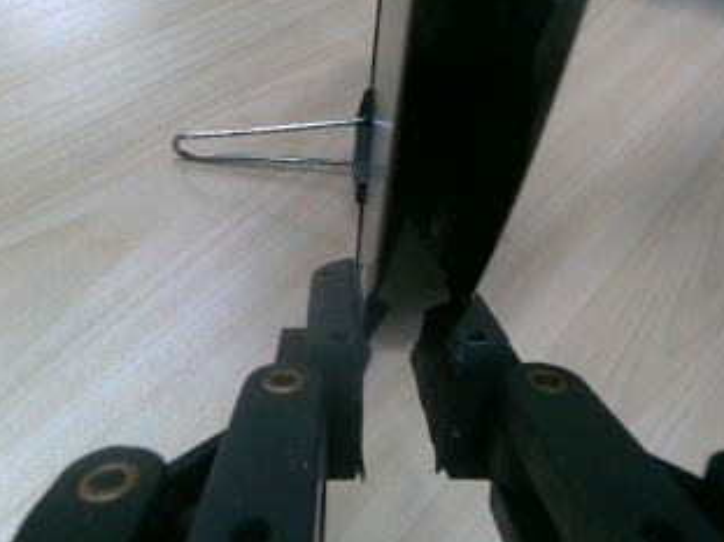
In this image, the depth of point x=73, y=298 is roughly 15.8 centimeters.
The camera is separated from point x=91, y=189 by 17.5 centimeters.
The distance between the camera and point x=517, y=526 comes out to 6.9 centimeters.
